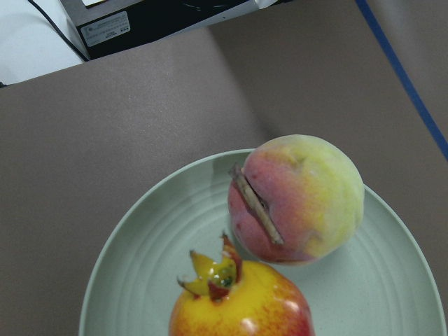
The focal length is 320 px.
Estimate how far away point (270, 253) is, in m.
0.184
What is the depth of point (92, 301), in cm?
19.4
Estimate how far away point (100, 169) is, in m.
0.247
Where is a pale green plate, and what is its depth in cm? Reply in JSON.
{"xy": [372, 288], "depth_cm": 23.3}
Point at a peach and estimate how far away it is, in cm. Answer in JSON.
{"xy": [306, 185], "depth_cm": 17.1}
